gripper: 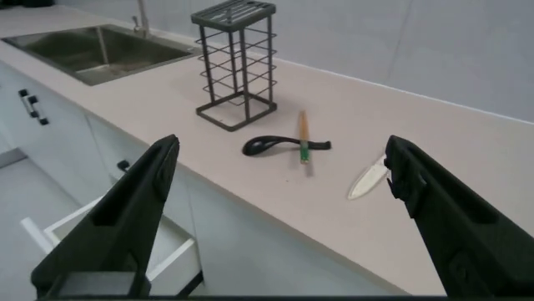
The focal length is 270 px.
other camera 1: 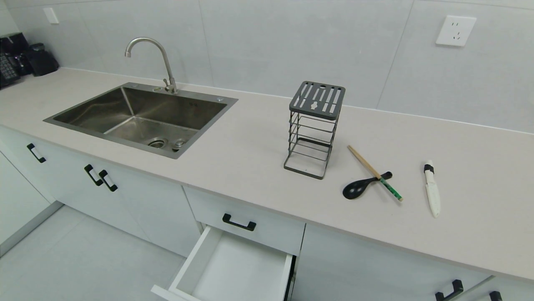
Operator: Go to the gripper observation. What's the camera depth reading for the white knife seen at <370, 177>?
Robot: 17.5 inches.
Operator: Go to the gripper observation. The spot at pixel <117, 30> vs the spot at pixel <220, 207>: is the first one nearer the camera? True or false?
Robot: False.
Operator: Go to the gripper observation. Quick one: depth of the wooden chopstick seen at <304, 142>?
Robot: 19.3 inches.
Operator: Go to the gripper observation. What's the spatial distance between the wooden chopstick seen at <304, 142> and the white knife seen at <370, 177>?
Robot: 5.0 inches.
